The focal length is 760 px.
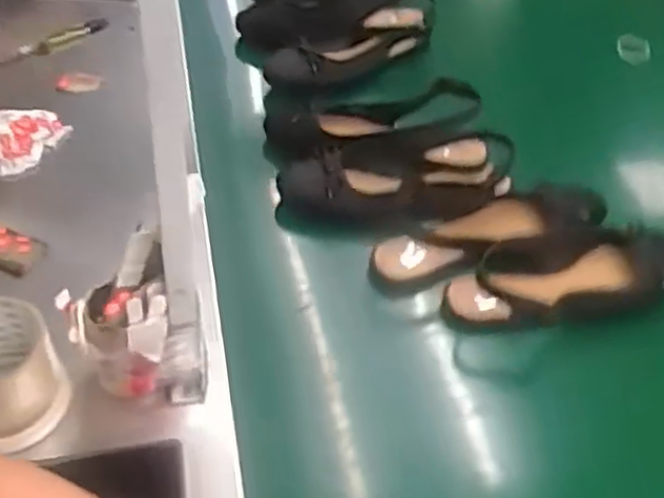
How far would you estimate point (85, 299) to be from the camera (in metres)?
0.595

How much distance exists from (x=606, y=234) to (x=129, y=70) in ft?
2.246

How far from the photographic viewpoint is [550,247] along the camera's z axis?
790 mm

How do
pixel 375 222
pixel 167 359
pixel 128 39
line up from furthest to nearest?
1. pixel 128 39
2. pixel 375 222
3. pixel 167 359

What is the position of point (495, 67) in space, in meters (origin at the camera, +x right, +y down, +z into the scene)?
(0.363, -0.403, 1.692)

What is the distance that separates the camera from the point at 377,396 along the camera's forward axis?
4.639 ft

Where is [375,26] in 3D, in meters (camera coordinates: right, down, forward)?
(0.062, -0.314, 1.077)

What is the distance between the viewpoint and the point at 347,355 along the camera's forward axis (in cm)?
140.9

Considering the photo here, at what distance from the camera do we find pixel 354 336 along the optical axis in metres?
1.407

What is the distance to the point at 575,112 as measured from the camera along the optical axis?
1700 millimetres

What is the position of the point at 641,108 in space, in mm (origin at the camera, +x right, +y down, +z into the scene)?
(651, -295, 1602)

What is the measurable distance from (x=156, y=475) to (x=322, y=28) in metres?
0.721

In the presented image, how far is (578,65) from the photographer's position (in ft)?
5.315

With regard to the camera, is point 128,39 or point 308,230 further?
point 128,39

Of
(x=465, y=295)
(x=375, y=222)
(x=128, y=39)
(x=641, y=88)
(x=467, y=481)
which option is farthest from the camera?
(x=641, y=88)

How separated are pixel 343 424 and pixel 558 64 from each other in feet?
2.909

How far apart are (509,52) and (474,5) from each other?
129 mm

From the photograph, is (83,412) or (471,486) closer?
(83,412)

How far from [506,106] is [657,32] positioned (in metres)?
0.349

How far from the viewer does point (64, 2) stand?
1156 mm

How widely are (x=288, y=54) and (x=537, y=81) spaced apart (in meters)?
0.855

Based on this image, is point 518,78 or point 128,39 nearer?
point 128,39

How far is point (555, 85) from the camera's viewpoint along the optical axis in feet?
5.475
